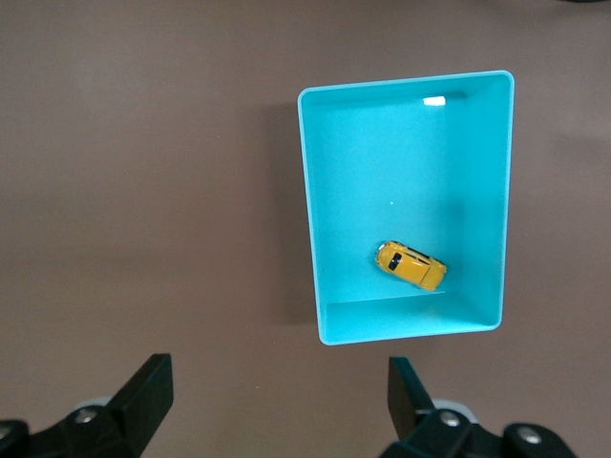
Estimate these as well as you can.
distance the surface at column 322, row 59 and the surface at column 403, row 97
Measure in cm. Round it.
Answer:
About 12cm apart.
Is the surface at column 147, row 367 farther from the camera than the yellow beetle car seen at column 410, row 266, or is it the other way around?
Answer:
The yellow beetle car seen at column 410, row 266, by depth.
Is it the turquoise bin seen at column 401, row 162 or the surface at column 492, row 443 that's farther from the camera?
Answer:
The turquoise bin seen at column 401, row 162 is the farther one.
